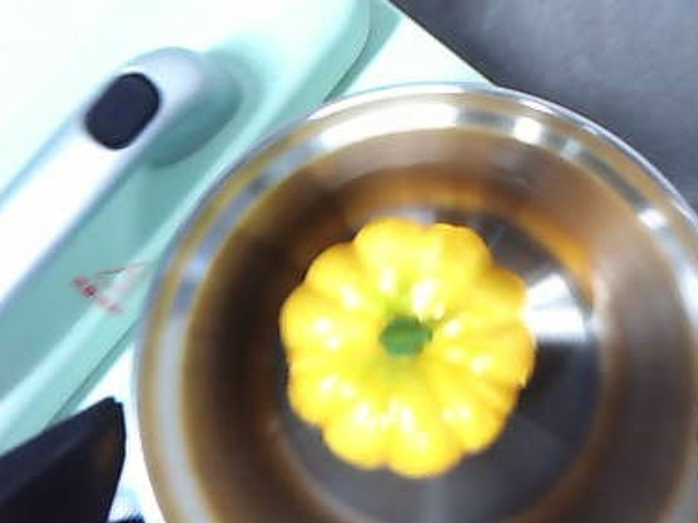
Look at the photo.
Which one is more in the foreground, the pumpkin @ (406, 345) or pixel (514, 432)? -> The pumpkin @ (406, 345)
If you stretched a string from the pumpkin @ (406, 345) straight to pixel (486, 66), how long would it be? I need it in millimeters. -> About 162mm
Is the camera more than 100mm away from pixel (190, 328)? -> Yes
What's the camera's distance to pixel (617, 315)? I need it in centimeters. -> About 25.0cm
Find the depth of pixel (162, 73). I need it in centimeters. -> About 23.5cm
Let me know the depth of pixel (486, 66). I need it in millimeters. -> About 355mm
